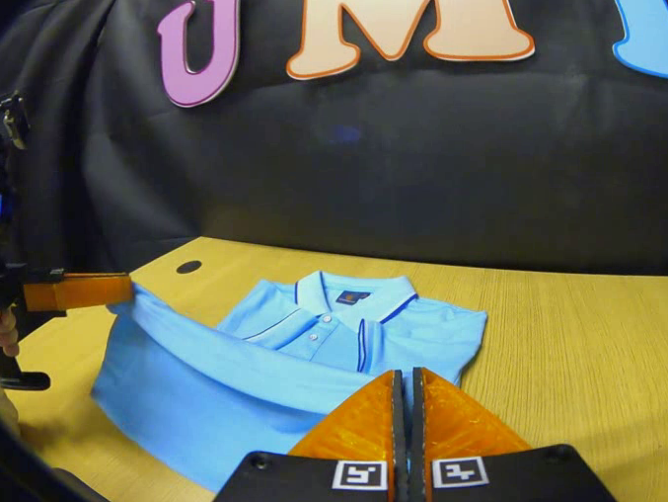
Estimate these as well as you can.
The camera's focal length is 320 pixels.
the spot at pixel x=550, y=284 range from camera: 367 mm
the spot at pixel x=324, y=209 range from camera: 528 mm
the spot at pixel x=597, y=50 range from camera: 224 mm
